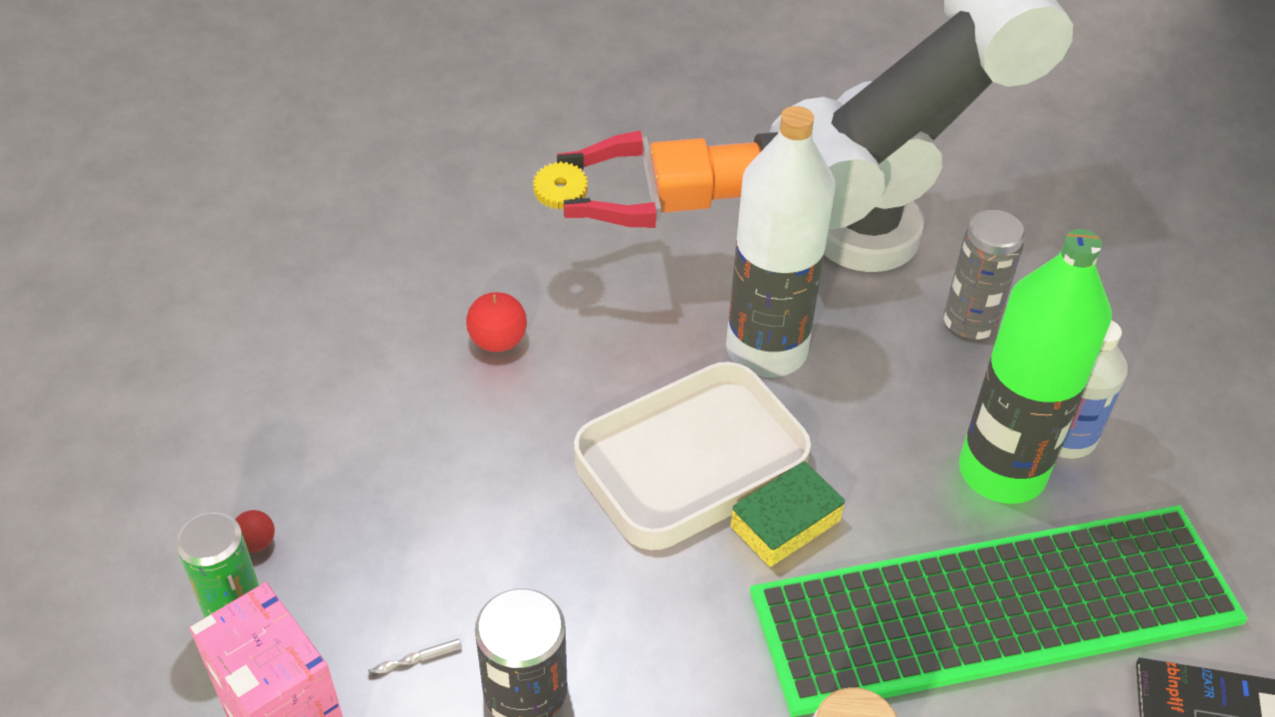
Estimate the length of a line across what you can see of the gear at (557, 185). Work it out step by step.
Real size ≈ 5.5 cm
Opposite edges: (533, 185), (587, 185)
Size in the image = 587 − 533 = 54 px
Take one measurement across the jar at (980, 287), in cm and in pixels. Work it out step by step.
Real size ≈ 14.6 cm
Opposite edges: (967, 338), (1001, 211)
Size in the image = √((1001 − 967)² + (338 − 211)²) = 131 px
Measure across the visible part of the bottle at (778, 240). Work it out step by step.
Real size ≈ 8.6 cm
Opposite edges: (737, 234), (825, 248)
Size in the image = √((825 − 737)² + (248 − 234)²) = 89 px
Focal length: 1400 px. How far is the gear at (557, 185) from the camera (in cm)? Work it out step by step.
Distance from the camera = focal length × real size ÷ size in the image = 1400 × 5.5 ÷ 54 = 142.6 cm
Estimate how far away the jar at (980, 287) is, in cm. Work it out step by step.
Distance from the camera = focal length × real size ÷ size in the image = 1400 × 14.6 ÷ 131 = 156.0 cm
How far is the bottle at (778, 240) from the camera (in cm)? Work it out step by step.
Distance from the camera = focal length × real size ÷ size in the image = 1400 × 8.6 ÷ 89 = 135.3 cm
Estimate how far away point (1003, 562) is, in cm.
130.7
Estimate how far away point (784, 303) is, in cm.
138.9
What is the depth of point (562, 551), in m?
1.32
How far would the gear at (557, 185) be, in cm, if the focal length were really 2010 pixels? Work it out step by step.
Distance from the camera = focal length × real size ÷ size in the image = 2010 × 5.5 ÷ 54 = 204.7 cm
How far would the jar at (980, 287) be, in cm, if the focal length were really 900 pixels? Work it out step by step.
Distance from the camera = focal length × real size ÷ size in the image = 900 × 14.6 ÷ 131 = 100.3 cm
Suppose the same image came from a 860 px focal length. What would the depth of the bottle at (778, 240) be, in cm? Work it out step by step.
Distance from the camera = focal length × real size ÷ size in the image = 860 × 8.6 ÷ 89 = 83.1 cm
